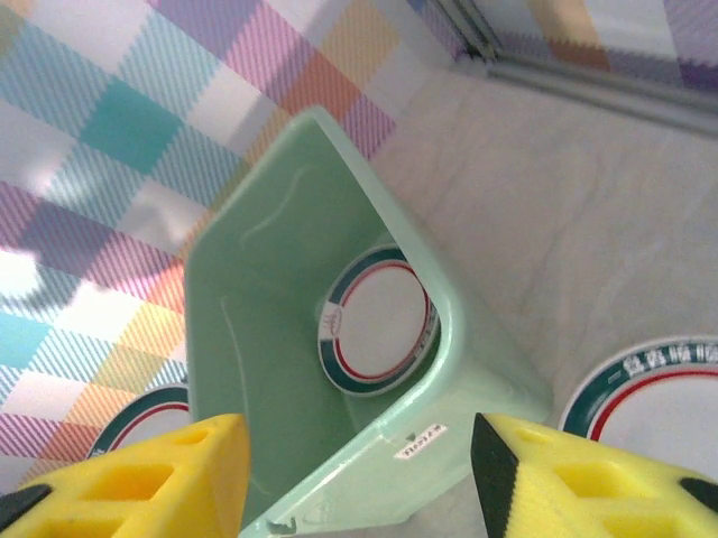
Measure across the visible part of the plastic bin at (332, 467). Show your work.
Real span ≈ 37.0 cm
Edge pixels: (211, 224), (426, 502)
Span in the image = √((426 - 211)² + (502 - 224)²) = 351 px
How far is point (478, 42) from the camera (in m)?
0.628
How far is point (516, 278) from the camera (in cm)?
43.2
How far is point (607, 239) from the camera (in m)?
0.385
